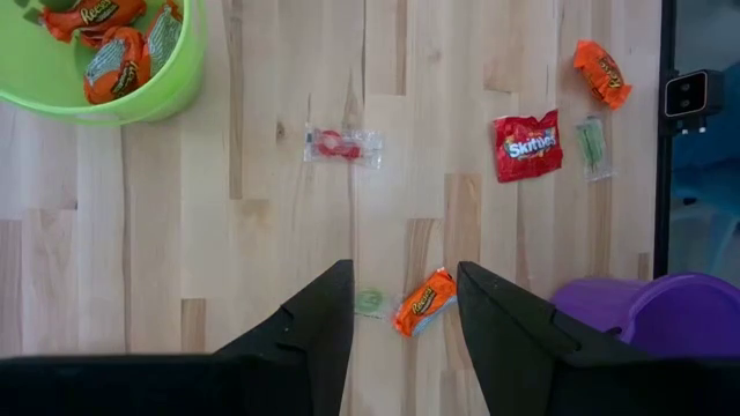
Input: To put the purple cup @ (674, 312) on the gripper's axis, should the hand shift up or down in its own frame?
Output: Down.
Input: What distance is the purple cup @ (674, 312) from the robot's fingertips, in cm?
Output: 39.1 centimetres.
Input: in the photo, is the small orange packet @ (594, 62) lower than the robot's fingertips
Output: No.
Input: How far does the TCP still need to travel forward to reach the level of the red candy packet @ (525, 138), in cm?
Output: 30.9 centimetres.
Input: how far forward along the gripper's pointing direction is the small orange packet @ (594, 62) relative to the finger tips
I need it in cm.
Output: 34.5 centimetres.
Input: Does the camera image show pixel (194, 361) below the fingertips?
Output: Yes.
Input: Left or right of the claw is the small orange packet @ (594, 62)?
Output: Right.
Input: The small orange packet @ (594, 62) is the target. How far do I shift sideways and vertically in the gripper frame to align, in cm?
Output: 23.3 centimetres right, 7.0 centimetres up.
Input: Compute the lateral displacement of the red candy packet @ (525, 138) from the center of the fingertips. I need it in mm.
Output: 152 millimetres right.
